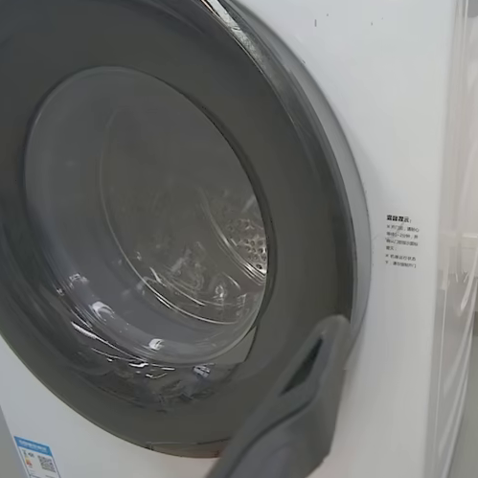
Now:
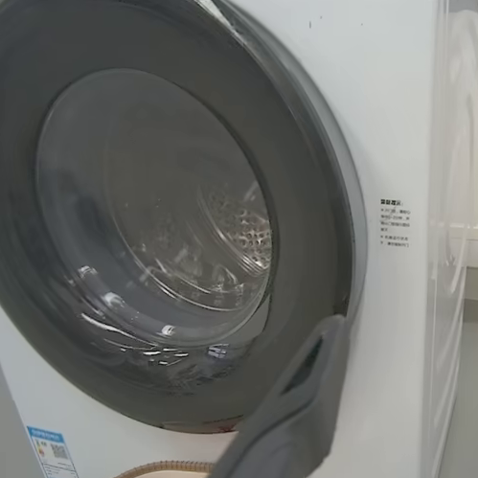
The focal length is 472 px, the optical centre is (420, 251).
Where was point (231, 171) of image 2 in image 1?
[228, 179]
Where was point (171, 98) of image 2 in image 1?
[167, 99]
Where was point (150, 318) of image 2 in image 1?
[139, 331]
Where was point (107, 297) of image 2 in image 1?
[96, 307]
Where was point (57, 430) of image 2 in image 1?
[45, 442]
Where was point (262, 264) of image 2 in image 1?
[265, 275]
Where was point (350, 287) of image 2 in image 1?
[351, 305]
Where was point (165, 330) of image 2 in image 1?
[153, 343]
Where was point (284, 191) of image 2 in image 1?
[282, 202]
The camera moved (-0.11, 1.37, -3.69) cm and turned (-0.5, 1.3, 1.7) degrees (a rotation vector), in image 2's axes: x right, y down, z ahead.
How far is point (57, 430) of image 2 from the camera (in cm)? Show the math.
Same point in image 1: (45, 442)
Lens distortion: too large to triangulate
Depth ≈ 63.5 cm
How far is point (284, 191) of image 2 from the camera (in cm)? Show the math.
Same point in image 1: (282, 202)
Lens distortion: small
Corrected for the turn = (282, 202) rotated by (0.5, -1.3, -1.7) degrees = (269, 202)
Parallax in x = 269 − 284 = -15 px
Pixels from centre = 269 − 420 = -151 px
Depth = (focal length × move right − pixels from centre × move ahead) ÷ parallax = (472 × (-0.11) − (-151) × (-3.69)) ÷ (-15) = (-51.92 − 557.19) ÷ (-15) = -609.11 ÷ (-15) = 40.6 cm
